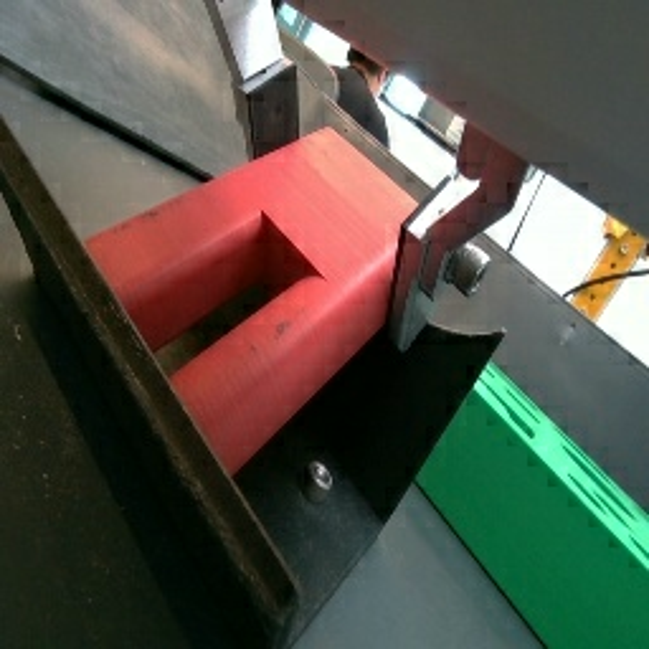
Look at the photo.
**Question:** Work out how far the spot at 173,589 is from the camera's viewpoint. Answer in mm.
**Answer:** 87 mm

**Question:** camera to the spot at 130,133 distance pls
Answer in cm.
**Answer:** 31.1 cm

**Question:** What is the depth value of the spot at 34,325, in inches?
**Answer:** 4.5 in

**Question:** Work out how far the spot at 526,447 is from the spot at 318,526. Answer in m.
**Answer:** 0.116 m

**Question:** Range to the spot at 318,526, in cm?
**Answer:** 12.3 cm

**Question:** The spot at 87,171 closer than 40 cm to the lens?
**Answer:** yes

